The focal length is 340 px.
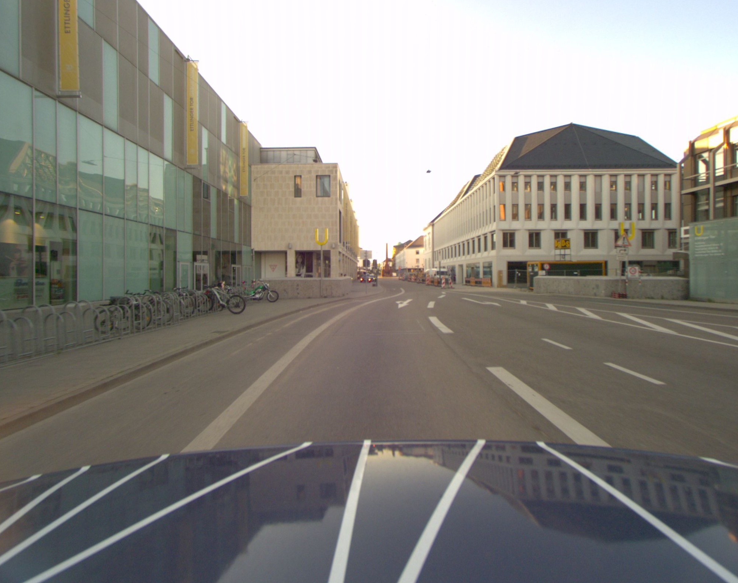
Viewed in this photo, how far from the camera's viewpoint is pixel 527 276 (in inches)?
1333

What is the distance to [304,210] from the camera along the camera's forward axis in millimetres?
37645

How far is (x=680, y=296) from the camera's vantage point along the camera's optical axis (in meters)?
18.8

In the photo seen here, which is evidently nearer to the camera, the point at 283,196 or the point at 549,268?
the point at 549,268

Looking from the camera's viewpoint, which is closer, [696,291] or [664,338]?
[664,338]

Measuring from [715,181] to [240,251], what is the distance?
4496 cm

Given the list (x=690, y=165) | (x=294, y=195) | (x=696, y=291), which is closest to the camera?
(x=696, y=291)

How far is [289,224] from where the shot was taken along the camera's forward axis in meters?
37.7

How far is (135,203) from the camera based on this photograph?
19.2m

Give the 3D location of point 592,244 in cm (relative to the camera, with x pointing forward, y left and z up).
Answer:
(4111, -2734, 580)

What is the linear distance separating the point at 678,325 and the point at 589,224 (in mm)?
33097

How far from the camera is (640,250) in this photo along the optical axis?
124ft

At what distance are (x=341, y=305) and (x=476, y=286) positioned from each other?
27462 millimetres

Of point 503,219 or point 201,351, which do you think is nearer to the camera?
point 201,351

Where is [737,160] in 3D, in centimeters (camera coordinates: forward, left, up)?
(2444, -2718, 971)

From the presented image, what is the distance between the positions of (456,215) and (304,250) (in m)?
29.8

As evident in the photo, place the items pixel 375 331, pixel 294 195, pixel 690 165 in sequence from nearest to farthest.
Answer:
pixel 375 331
pixel 690 165
pixel 294 195

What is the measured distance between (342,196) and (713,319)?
36.6 meters

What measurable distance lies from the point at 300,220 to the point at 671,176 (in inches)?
1658

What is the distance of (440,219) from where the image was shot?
69610 millimetres

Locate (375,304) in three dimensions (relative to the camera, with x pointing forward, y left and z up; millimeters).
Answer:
(17448, -289, -647)

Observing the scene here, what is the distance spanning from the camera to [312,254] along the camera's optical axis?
4130 cm

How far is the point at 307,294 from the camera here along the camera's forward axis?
20850mm
